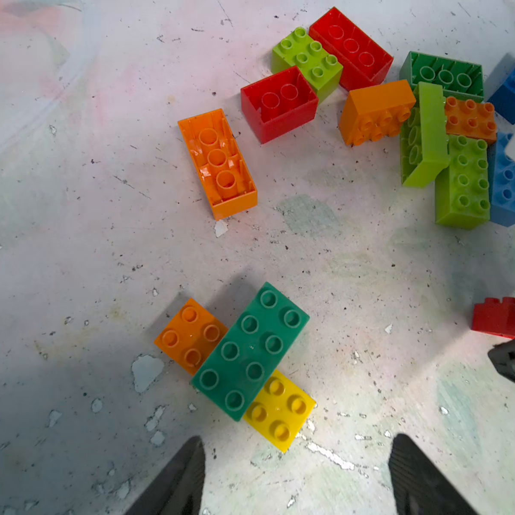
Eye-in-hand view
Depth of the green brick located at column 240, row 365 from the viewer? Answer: 5.9 in
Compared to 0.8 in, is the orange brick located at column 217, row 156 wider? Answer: yep
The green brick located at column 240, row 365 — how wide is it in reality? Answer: 1.2 in
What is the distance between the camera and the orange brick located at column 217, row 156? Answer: 7.8 in
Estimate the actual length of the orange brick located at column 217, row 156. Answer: 2.7 in
